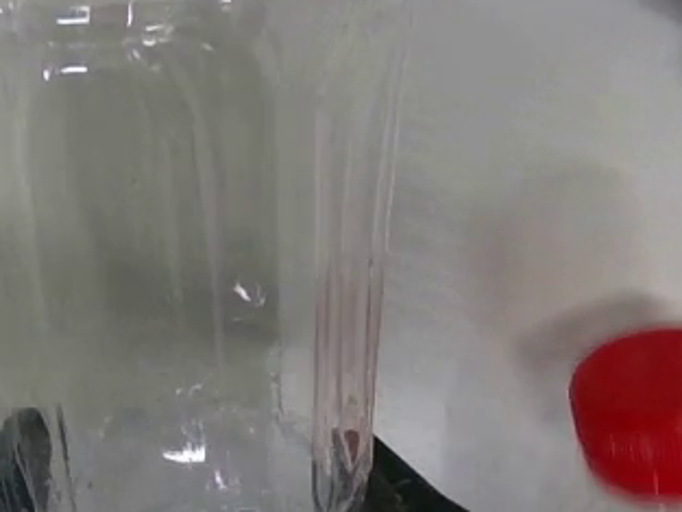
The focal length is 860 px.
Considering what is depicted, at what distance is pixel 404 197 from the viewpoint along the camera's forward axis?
0.534 ft

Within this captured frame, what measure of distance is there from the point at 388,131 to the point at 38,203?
0.06 meters

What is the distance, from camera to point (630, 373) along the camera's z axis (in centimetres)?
15.7

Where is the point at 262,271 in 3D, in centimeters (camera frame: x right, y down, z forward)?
(-1.5, 0.3, 15.8)

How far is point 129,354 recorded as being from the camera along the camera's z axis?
0.15m

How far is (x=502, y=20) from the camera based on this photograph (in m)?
0.16

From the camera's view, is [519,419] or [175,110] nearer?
[175,110]

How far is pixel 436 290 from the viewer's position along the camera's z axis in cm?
17.1

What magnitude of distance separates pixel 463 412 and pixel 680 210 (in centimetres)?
5.8

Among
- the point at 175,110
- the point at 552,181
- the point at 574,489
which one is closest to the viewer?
the point at 175,110

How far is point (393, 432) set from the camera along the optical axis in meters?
0.18

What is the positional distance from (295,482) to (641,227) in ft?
0.28

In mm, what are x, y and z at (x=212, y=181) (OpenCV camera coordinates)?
(-23, -13, 150)

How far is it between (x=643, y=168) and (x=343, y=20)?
2.62 inches

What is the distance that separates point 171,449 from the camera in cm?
15.5

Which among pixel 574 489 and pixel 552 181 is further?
pixel 574 489

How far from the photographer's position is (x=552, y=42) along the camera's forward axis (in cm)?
16.1
